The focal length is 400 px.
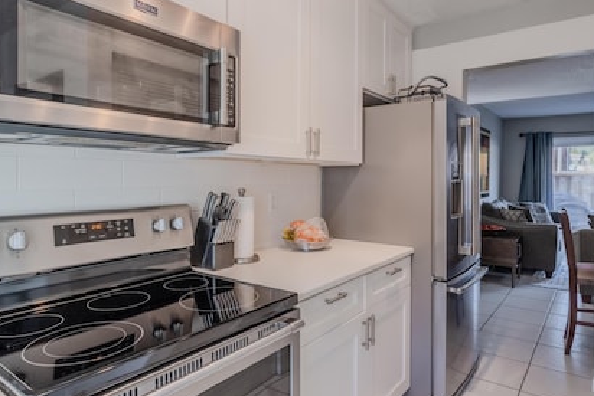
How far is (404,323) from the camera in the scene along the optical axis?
6.93 feet

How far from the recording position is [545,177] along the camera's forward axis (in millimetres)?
7324

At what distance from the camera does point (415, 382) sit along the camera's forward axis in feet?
7.16

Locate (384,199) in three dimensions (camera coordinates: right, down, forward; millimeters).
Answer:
(497, 5, 2226)

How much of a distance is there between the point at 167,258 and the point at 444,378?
1.57 metres

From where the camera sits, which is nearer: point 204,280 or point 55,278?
point 55,278

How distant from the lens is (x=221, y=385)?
1.08 m

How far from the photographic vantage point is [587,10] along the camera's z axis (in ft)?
7.47

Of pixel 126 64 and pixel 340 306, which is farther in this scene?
pixel 340 306

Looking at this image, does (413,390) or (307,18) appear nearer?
(307,18)

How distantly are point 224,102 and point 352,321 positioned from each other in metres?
1.02

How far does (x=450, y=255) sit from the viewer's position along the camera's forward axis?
82.5 inches

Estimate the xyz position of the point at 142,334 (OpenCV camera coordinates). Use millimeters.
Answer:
(-376, 333, 1005)

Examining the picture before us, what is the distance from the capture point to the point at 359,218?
7.61 feet

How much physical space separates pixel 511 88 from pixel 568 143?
321 cm

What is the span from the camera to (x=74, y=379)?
0.78 meters

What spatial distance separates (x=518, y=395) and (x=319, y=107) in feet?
6.52

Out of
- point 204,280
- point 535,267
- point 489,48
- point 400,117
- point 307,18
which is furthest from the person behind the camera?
point 535,267

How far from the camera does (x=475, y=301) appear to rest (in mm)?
2397

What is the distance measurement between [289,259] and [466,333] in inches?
47.9

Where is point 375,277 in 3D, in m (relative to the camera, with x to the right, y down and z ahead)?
(0.37, 0.36, 1.83)

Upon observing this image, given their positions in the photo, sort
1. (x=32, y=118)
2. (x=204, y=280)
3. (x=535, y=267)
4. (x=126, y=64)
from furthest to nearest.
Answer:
(x=535, y=267), (x=204, y=280), (x=126, y=64), (x=32, y=118)

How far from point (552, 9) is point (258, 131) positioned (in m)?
2.14
